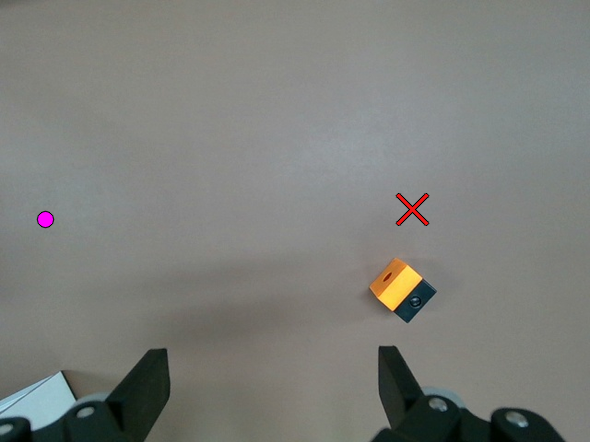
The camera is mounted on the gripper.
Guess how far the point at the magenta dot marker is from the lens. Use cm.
63.5 cm
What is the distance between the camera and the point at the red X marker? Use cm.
62.6 cm
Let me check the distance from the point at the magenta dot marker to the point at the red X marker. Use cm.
65.5 cm
